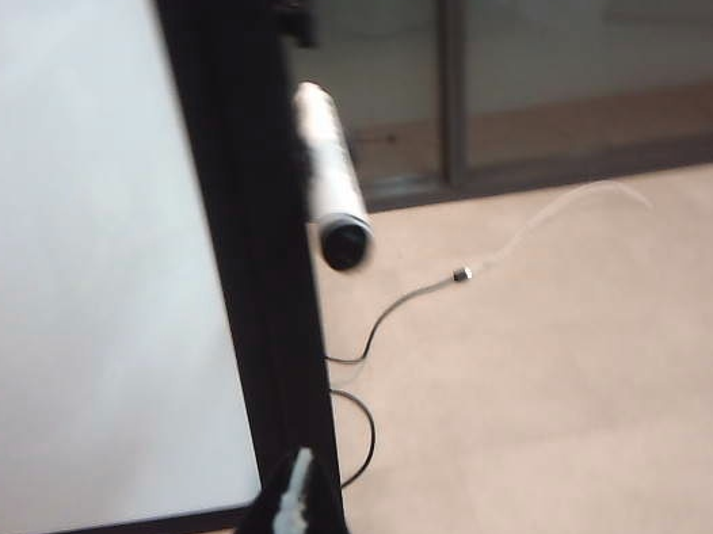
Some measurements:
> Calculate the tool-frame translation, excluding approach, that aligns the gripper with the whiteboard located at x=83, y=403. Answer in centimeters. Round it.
Move the gripper 11 cm to the left and 11 cm down.
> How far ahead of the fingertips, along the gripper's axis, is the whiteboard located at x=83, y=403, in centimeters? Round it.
11 cm from the fingertips.
